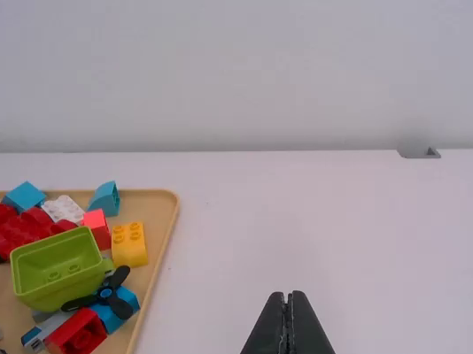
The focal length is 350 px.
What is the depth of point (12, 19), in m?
0.475
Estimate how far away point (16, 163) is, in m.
0.519
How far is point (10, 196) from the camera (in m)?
0.400
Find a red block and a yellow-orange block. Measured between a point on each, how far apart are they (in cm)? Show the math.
Red block: at (81, 334), depth ≈ 26.4 cm
Yellow-orange block: at (128, 241), depth ≈ 35.3 cm
Gap in the image plane ≈ 5.8 cm
Depth gap = 35.3 − 26.4 = 8.9 cm
Straight-line distance = √(gap in the image plane² + depth gap²) = √(5.8² + 8.9²) = 10.6 cm
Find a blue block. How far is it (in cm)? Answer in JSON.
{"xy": [112, 322], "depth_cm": 28.3}
